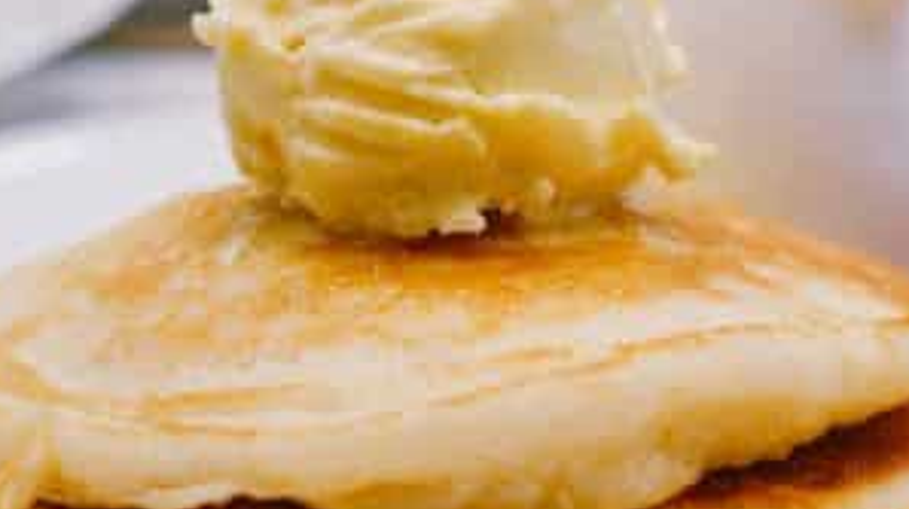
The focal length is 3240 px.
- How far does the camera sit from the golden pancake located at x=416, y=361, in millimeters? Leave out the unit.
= 366
